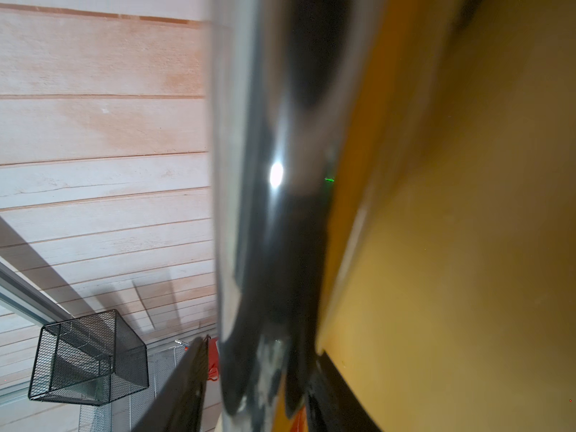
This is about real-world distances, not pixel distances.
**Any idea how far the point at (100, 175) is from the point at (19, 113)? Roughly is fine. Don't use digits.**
ninety-six millimetres

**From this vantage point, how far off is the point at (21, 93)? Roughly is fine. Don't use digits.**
one hundred ninety-three millimetres

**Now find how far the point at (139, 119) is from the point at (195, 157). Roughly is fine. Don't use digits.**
eighty-three millimetres

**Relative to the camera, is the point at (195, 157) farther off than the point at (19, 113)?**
yes

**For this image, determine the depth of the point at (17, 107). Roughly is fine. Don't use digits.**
one hundred ninety-nine millimetres

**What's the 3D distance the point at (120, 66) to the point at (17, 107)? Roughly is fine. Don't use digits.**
one hundred seven millimetres

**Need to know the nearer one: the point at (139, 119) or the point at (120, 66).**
the point at (120, 66)

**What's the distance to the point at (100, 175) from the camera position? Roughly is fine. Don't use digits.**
two hundred eighty-five millimetres

